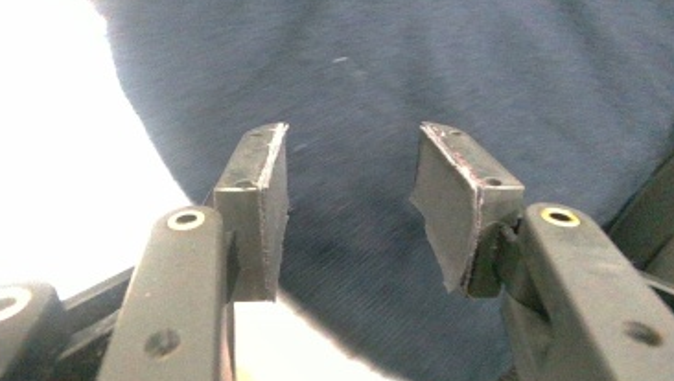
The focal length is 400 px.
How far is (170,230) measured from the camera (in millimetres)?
76

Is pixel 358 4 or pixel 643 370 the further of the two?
pixel 358 4

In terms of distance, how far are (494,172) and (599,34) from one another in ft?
0.635

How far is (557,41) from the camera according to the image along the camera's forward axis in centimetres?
21.6

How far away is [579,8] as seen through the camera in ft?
0.741

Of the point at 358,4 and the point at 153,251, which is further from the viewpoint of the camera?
the point at 358,4

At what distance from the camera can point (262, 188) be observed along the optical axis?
0.083 m

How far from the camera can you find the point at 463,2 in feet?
0.705

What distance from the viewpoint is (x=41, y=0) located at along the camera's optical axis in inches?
6.57

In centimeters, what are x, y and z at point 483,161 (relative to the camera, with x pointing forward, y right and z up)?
(9.3, 3.4, 0.7)

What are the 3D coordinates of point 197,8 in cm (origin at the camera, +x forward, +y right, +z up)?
(18.1, -6.4, 8.4)

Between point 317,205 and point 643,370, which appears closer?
point 643,370

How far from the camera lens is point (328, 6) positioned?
193mm

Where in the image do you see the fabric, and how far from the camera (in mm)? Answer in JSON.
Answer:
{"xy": [418, 52], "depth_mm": 194}

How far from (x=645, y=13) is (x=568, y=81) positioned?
0.084 metres

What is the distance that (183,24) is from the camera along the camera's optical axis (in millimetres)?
177

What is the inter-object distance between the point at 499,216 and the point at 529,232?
0.40 inches

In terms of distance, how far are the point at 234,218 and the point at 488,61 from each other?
17.2 centimetres
